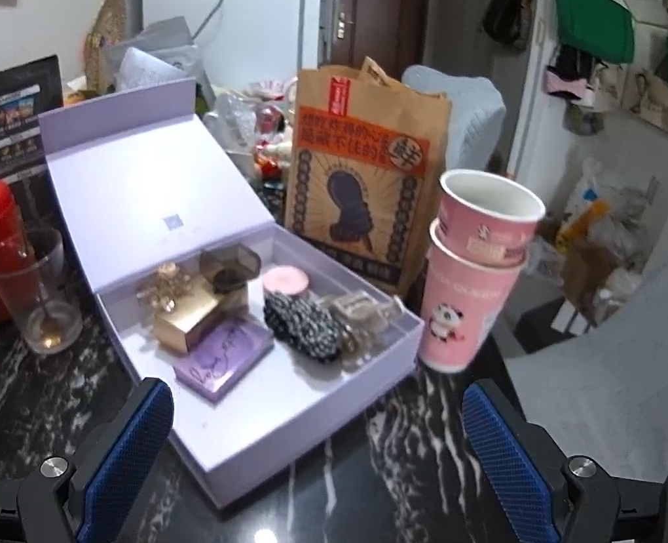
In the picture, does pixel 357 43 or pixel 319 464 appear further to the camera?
pixel 357 43

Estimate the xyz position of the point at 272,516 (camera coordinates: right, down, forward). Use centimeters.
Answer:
(-4.2, 17.6, 25.0)

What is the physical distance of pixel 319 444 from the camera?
1.001 feet

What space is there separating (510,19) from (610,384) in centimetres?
195.5

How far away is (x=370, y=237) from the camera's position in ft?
1.380

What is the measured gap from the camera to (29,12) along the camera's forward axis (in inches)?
19.71

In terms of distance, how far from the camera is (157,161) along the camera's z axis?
451 mm

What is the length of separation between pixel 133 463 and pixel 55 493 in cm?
2.5

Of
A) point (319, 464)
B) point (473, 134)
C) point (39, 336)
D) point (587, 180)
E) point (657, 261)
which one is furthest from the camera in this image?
point (587, 180)

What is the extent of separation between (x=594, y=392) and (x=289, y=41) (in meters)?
1.122

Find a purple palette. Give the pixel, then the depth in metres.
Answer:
(226, 355), 0.349 metres

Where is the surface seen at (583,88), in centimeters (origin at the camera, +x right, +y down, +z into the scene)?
(118.6, -85.6, 149.8)

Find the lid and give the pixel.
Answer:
(131, 188)

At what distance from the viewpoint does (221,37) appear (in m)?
0.947

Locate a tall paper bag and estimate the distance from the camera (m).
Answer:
(367, 175), 0.392 m

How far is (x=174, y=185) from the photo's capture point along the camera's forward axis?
44.0 cm

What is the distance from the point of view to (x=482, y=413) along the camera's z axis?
0.334 ft

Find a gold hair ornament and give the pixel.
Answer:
(165, 288)

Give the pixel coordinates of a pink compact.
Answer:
[286, 283]

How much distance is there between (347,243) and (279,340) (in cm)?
12.8

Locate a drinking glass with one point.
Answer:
(33, 286)

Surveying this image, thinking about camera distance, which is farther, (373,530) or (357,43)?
(357,43)

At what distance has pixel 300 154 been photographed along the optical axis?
41.0 cm
